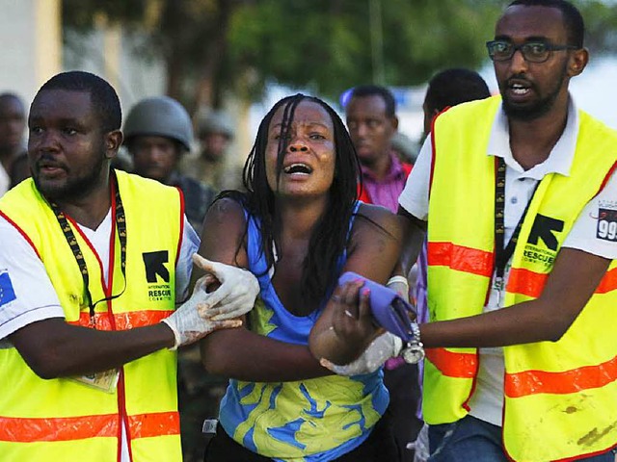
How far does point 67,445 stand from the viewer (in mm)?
7625

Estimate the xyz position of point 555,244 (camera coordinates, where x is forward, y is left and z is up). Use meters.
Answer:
(7.94, -0.83, -0.05)

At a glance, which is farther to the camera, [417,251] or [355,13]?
[355,13]

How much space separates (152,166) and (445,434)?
532cm

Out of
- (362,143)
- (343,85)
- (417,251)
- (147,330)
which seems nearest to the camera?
(147,330)

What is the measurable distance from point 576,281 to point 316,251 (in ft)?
2.90

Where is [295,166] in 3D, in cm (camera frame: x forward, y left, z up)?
(792, 4, 22)

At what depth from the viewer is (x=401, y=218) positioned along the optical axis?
8773 millimetres

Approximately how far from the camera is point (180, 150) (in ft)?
45.9

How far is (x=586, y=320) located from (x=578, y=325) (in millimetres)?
47

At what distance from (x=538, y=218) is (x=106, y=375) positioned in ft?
5.07

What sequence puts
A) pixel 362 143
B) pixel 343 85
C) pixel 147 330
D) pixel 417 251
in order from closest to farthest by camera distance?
1. pixel 147 330
2. pixel 417 251
3. pixel 362 143
4. pixel 343 85

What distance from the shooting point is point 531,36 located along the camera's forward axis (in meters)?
8.20

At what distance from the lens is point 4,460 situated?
7.64 metres

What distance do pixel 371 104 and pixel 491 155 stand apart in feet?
19.3

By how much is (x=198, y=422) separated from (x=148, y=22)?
25347 millimetres

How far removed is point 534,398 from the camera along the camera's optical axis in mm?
7957

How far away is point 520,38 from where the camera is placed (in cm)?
821

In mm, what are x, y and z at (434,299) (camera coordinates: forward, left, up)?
(8453, -449, -246)

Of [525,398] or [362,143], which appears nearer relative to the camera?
[525,398]

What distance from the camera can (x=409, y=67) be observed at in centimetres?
3759

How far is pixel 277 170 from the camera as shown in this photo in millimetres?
8000
